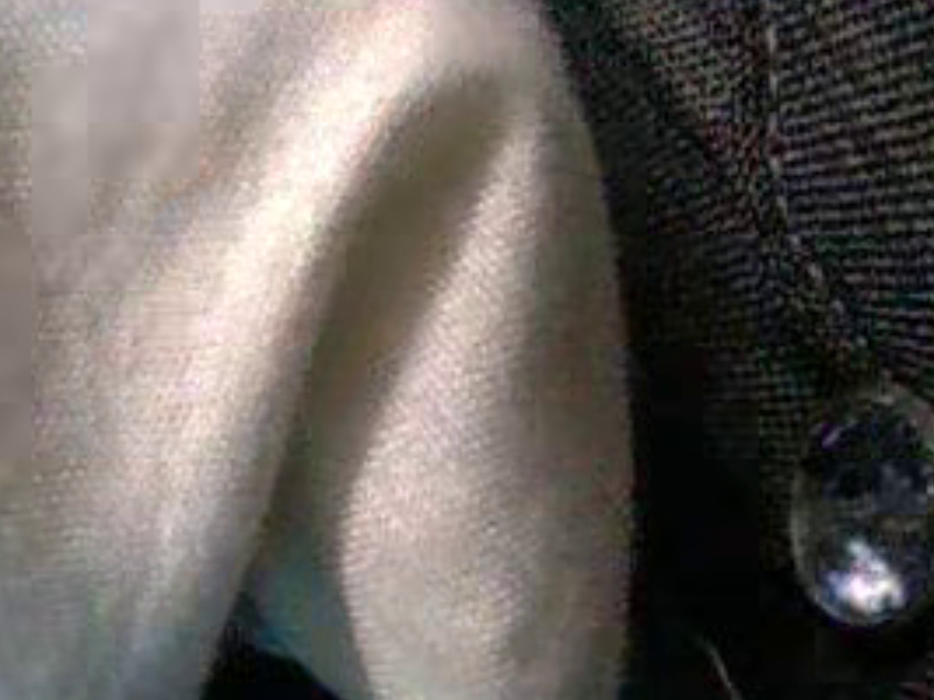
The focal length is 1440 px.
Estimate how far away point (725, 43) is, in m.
0.073
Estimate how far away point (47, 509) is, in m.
0.060
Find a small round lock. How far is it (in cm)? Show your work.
Position in the image: (876, 523)
Edges: (876, 390), (876, 624)
Span in the image = 624 − 390 = 234 px
Actual span ≈ 1.2 cm
Depth = focal length × actual span ÷ span in the image = 1440 × 1.2 ÷ 234 = 7.4 cm
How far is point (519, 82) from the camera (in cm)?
5.8
